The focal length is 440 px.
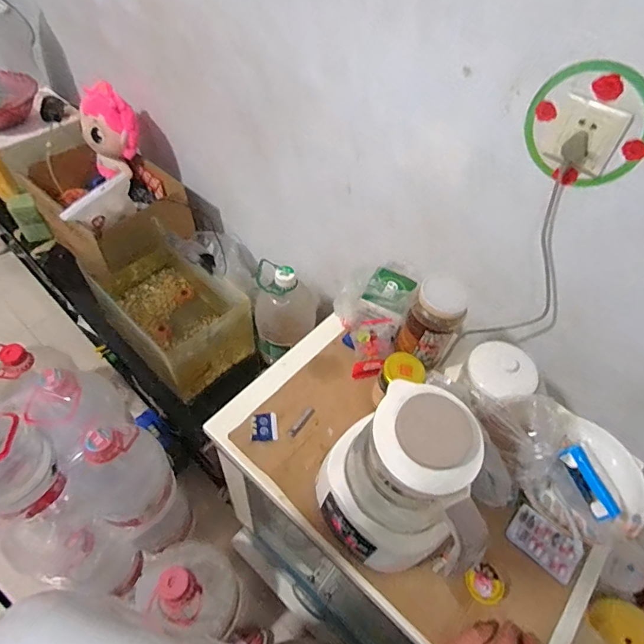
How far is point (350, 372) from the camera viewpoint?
728 millimetres

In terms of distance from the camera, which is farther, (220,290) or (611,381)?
(220,290)

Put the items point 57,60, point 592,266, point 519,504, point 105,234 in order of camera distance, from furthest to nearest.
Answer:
point 57,60, point 105,234, point 592,266, point 519,504

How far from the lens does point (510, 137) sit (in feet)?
2.155

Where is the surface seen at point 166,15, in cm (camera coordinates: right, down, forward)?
(-38.0, -75.0, 107.4)

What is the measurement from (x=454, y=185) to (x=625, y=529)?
0.574 metres

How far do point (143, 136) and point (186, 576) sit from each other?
126.3cm

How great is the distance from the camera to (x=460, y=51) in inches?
25.49

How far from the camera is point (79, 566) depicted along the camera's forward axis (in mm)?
854

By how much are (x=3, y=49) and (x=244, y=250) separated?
0.962 m

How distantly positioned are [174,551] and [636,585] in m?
0.996

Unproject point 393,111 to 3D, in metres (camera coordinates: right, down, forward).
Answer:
(0.128, -0.378, 0.788)

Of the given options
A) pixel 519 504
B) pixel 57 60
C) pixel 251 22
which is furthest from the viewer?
pixel 57 60

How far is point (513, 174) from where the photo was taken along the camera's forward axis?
681 millimetres

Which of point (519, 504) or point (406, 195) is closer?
point (519, 504)

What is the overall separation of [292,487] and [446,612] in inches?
9.60

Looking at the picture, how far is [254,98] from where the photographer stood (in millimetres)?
1029

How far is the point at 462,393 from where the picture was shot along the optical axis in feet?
2.034

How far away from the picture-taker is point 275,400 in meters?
0.684

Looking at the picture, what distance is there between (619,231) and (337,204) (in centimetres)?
56.0

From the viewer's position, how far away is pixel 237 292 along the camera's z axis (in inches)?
42.06

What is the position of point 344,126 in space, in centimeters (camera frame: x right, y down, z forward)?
(4.4, -39.1, 87.7)

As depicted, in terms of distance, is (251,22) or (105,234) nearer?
(251,22)
